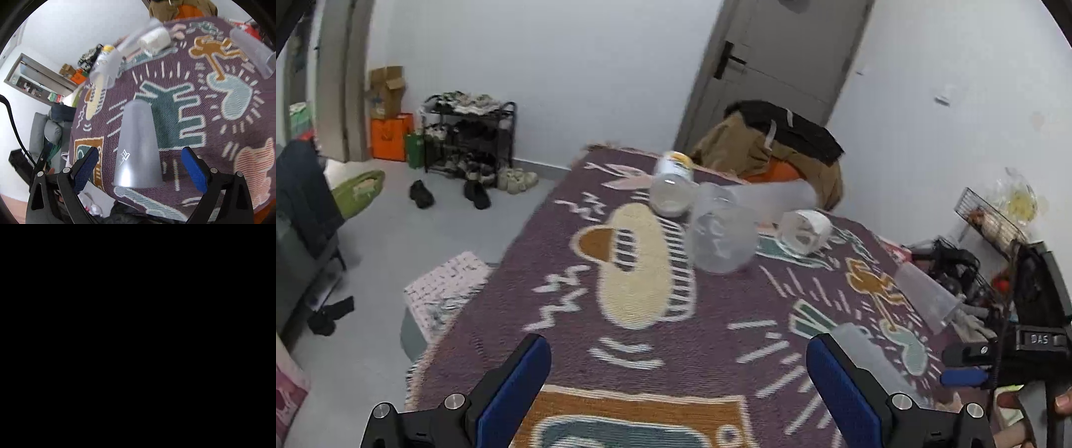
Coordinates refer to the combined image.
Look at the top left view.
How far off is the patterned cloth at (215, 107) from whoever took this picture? 16.4cm.
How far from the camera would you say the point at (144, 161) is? 13.8cm.
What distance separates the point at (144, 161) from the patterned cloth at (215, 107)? 16.2cm.
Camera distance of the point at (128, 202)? 18.5cm.
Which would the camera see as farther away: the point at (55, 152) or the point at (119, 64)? The point at (55, 152).
